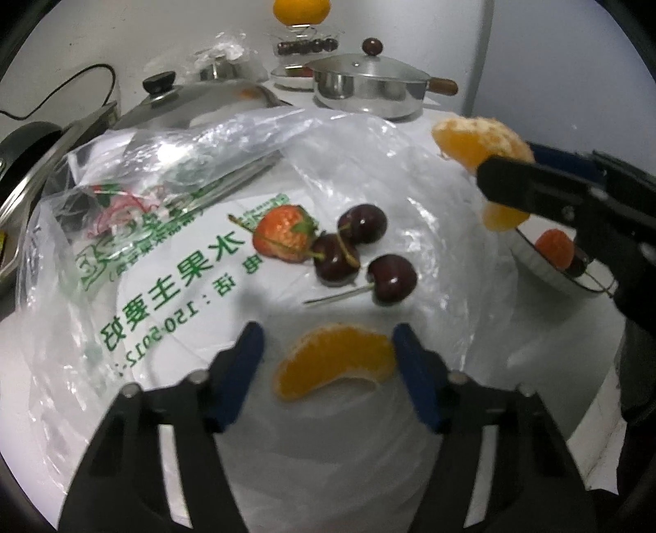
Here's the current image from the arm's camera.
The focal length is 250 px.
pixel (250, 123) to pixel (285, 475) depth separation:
2.2 inches
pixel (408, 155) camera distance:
5.7 inches
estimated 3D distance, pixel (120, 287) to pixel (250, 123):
5.8 inches
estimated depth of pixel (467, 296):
5.3 inches
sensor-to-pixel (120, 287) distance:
5.4 inches
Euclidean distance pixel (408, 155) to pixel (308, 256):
3.6 inches
